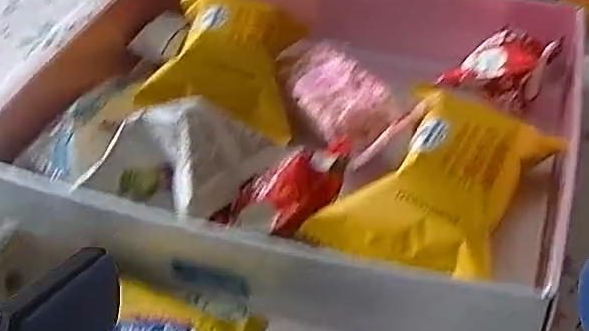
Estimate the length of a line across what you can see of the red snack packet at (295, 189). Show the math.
True size ≈ 2.4 cm
Edge pixels: (275, 165), (314, 212)
Size in the image = sqrt((314 - 275)^2 + (212 - 165)^2) = 61 px
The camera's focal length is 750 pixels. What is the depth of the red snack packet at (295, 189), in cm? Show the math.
Depth = focal length * true size / size in the image = 750 * 2.4 / 61 = 29.5 cm
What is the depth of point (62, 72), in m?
0.35
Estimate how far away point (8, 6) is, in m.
0.48
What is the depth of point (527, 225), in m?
0.31
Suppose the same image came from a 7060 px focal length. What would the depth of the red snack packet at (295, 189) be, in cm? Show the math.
Depth = focal length * true size / size in the image = 7060 * 2.4 / 61 = 277.8 cm
